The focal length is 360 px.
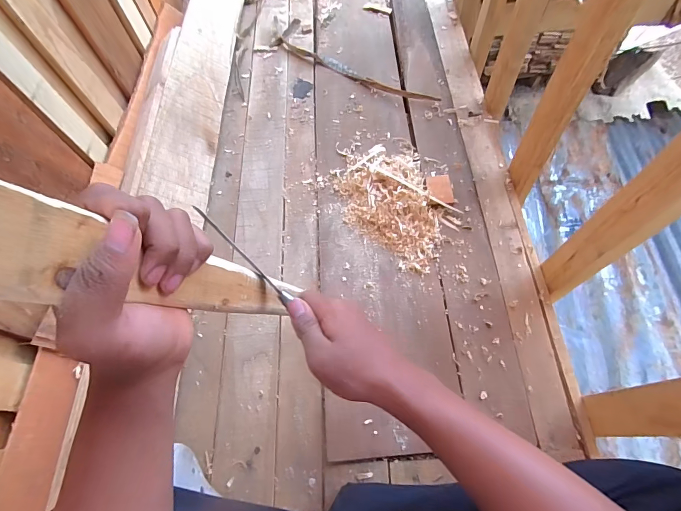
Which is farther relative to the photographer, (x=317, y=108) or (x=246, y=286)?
(x=317, y=108)

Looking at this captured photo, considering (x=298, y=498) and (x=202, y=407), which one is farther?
(x=202, y=407)

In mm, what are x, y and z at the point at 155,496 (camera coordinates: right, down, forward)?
(-125, 162, 243)

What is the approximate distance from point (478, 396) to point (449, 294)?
155mm

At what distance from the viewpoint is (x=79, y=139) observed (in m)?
0.572

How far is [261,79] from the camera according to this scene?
84.7cm

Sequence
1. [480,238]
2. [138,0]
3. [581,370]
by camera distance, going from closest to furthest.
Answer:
[480,238], [138,0], [581,370]

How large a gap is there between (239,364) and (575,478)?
434 millimetres

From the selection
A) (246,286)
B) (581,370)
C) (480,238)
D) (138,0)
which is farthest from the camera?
(581,370)

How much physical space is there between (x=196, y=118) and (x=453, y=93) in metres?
0.550

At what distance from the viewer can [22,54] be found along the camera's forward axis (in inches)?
18.70

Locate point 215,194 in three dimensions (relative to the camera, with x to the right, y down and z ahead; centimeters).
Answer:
(-24.2, -11.7, 69.9)

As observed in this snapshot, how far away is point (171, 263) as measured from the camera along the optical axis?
0.733 ft

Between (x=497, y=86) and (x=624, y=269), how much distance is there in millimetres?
700

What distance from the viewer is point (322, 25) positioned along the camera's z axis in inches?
36.28

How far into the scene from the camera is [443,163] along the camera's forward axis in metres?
0.695

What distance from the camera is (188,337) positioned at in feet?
0.810

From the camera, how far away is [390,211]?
0.628m

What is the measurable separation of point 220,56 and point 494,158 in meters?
0.644

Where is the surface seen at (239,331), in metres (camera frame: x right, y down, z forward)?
(-0.161, 0.121, 0.576)

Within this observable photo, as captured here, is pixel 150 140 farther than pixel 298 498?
Yes

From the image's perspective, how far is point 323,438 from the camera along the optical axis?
50.3 centimetres

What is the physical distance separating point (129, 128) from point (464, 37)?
2.561ft
